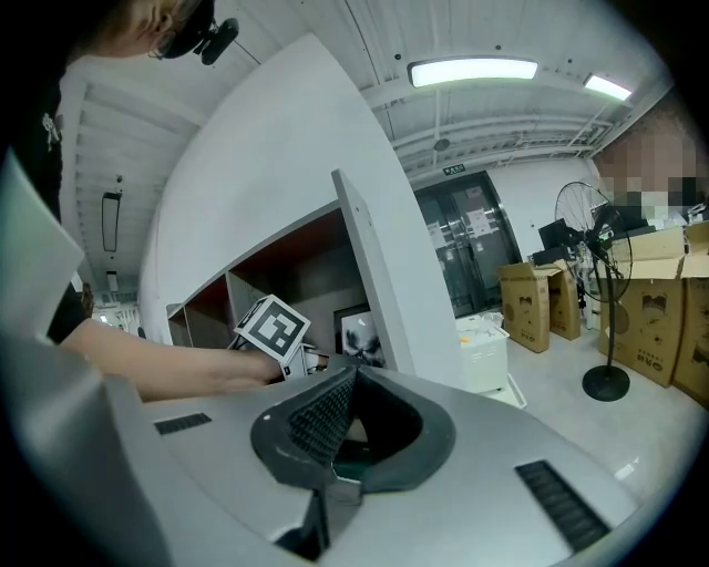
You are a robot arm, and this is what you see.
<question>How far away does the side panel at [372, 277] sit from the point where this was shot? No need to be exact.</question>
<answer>0.2 m</answer>
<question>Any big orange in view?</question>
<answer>no</answer>
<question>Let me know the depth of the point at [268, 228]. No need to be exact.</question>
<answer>0.4 m</answer>
